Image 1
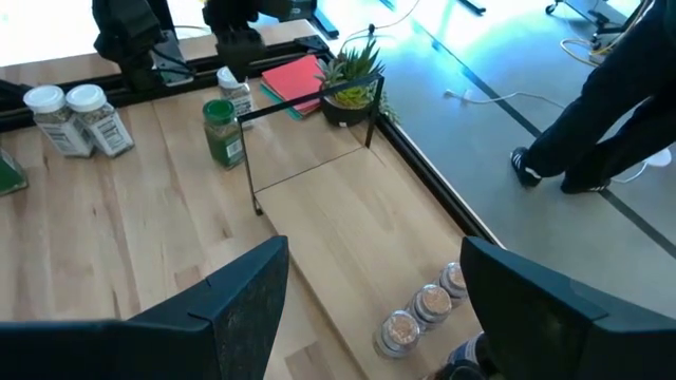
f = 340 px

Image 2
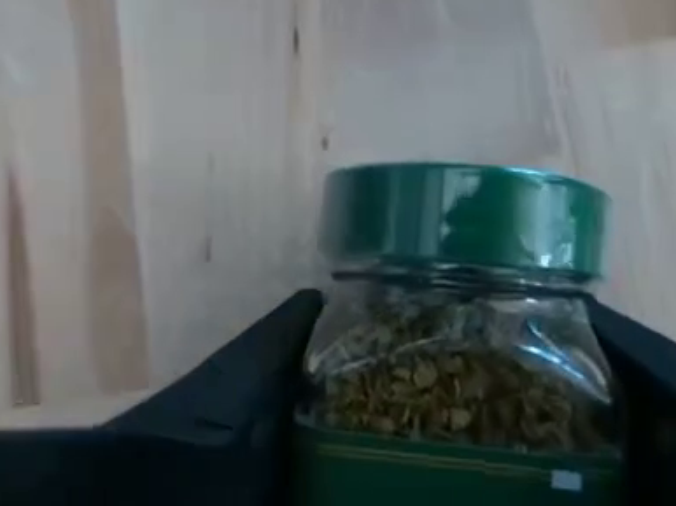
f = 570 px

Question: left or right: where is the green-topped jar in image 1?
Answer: left

